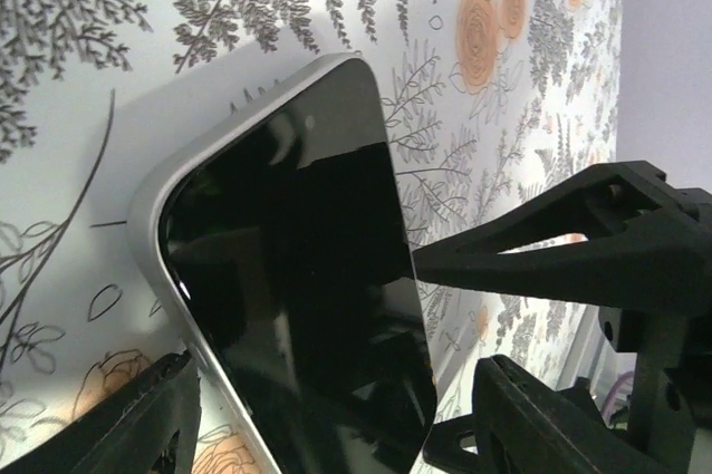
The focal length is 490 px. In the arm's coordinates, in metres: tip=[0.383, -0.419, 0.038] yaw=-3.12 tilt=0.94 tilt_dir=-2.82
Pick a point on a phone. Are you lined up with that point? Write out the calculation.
Phone: at (268, 239)
Going straight down, the gripper lands at: (281, 356)
Gap right in the picture ~ -0.003 m
Gap up in the picture ~ 0.027 m
Picture right, in the arm's axes = (cos(yaw), sin(yaw)) = (cos(-3.12), sin(-3.12)) = (-1.000, -0.022)
Picture up, in the arm's axes = (-sin(yaw), cos(yaw)) = (0.022, -1.000)
Move = gap right * picture right + gap up * picture up = -0.003 * (-1.000, -0.022) + 0.027 * (0.022, -1.000) = (0.004, -0.027) m
New position = tip + move = (0.383, -0.419) + (0.004, -0.027) = (0.387, -0.446) m
Length of the move = sqrt(0.004**2 + (-0.027)**2) = 0.027 m
Lined up (within 0.02 m)? 0.027 >= 0.02, so no
